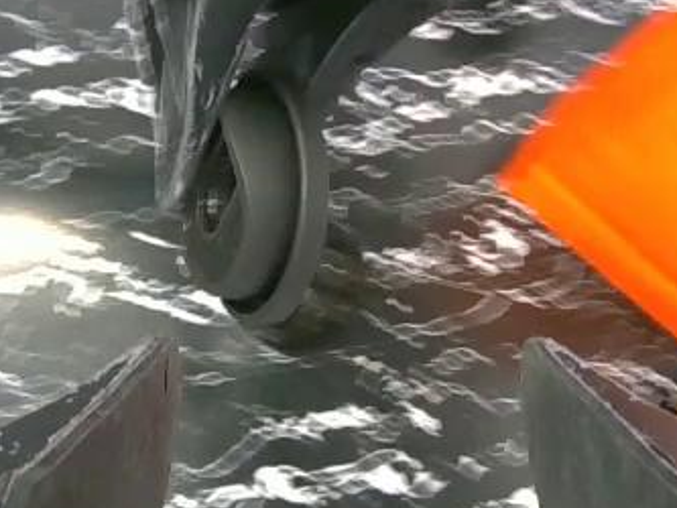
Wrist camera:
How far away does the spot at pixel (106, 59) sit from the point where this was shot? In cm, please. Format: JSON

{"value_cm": 57.4}

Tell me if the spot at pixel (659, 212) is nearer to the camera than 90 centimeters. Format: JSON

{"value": true}

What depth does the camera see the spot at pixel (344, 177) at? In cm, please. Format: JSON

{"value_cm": 59.2}

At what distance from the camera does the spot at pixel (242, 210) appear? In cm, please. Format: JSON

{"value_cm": 24.4}

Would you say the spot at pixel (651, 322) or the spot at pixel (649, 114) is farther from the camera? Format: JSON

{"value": "spot at pixel (651, 322)"}

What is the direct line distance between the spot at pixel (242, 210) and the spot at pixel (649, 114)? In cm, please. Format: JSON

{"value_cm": 29.5}

